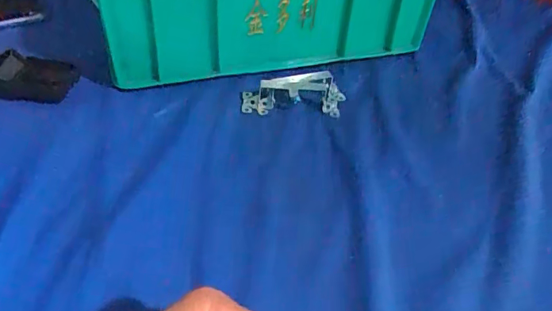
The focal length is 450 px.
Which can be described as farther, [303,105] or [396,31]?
[396,31]

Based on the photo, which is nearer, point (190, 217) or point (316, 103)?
point (316, 103)

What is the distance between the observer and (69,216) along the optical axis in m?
0.56

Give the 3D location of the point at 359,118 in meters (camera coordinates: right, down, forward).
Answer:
(0.091, -0.040, 0.490)

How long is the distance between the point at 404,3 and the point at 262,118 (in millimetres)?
224

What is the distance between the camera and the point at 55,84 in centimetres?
47.5

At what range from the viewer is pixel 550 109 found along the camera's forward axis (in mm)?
524

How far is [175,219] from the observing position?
568mm

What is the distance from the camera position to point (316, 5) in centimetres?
50.7

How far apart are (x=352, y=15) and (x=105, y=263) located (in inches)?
17.22

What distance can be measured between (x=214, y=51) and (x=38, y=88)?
0.23 m

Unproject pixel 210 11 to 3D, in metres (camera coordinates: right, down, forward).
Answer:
(-0.075, -0.164, 0.515)

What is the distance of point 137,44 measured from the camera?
48.6cm

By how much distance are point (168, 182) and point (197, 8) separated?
0.21 m

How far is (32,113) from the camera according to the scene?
1.579 feet

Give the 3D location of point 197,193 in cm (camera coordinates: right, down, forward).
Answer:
(-9.7, 4.7, 55.7)

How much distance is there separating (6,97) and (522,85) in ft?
1.93

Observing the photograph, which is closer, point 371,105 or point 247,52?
point 371,105

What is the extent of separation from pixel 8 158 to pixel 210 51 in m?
0.28

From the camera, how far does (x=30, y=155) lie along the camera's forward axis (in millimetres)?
528

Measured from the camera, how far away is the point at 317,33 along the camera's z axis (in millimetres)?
540
